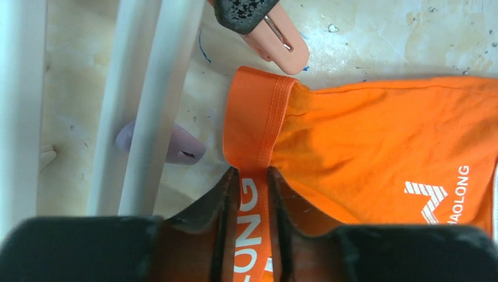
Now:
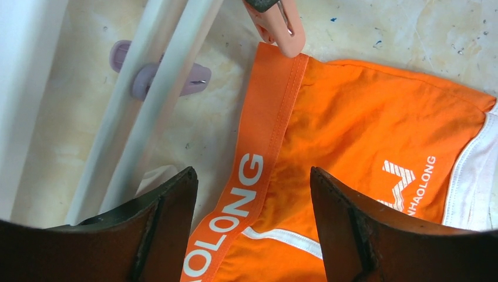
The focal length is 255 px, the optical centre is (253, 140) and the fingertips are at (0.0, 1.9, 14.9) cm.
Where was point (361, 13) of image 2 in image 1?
[336, 54]
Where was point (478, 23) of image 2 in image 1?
[483, 35]
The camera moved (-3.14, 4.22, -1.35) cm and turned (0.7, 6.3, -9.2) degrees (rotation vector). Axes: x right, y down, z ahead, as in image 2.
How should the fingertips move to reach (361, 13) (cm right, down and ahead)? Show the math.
In image 1: (336, 54)
Lens distortion: small
With the camera's turn undone = (336, 54) rotated by (-0.7, -6.3, 9.2) degrees = (318, 72)
Parallax in y = 72 − 13 = 59 px
Pixels from centre = 72 − 140 = -68 px
Depth = (focal length × move down − pixels from centre × move ahead) ÷ parallax = (255 × 4.22 − (-68) × (-1.35)) ÷ 59 = (1076.1 − 91.8) ÷ 59 = 984.3 ÷ 59 = 16.7 cm
Right of the camera ≈ 7.2 cm
Down from the camera ≈ -8.5 cm
From the fingertips = (right, down, depth) − fingertips = (7.2, -8.5, 16.7) − (0.0, 1.9, 14.9) = (7.2, -10.4, 1.8) cm
Would the fingertips close on that exact spot? no
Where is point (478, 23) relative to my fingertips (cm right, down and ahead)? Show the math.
In image 1: (483, 35)
Lens distortion: small
With the camera's turn undone = (483, 35) rotated by (-0.7, -6.3, 9.2) degrees = (448, 80)
Parallax in y = 80 − 23 = 57 px
Pixels from centre = 80 − 140 = -60 px
Depth = (focal length × move down − pixels from centre × move ahead) ÷ parallax = (255 × 4.22 − (-60) × (-1.35)) ÷ 57 = (1076.1 − 81) ÷ 57 = 995.1 ÷ 57 = 17.5 cm
Right of the camera ≈ 15.7 cm
Down from the camera ≈ -8.1 cm
From the fingertips = (right, down, depth) − fingertips = (15.7, -8.1, 17.5) − (0.0, 1.9, 14.9) = (15.7, -10.0, 2.6) cm
Would the fingertips close on that exact spot? no
